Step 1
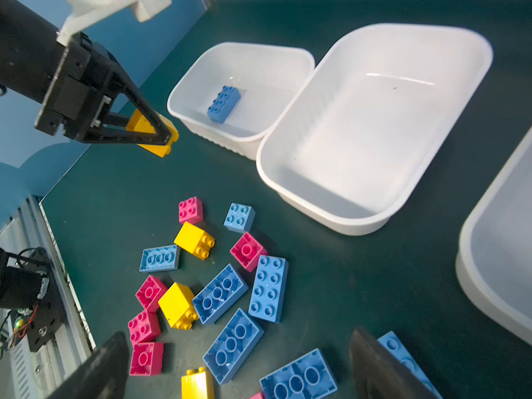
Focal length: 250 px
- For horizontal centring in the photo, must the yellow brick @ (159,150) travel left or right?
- right
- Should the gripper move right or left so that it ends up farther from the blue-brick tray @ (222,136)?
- right
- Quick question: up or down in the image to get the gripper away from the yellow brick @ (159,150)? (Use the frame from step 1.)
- down
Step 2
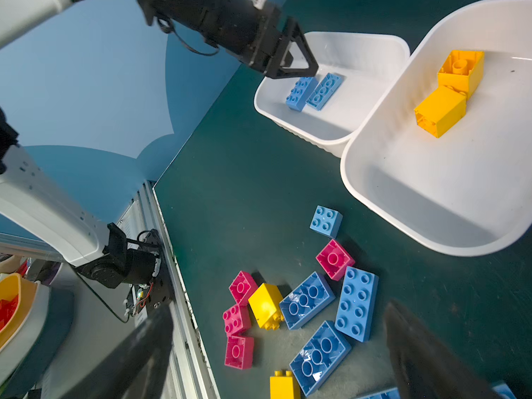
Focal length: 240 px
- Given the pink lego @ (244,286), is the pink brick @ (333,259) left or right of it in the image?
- right
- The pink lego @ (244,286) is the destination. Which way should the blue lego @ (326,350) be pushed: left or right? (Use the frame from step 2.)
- left
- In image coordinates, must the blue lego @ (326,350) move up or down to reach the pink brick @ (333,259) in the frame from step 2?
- up
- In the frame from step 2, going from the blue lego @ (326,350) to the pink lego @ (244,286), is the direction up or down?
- up
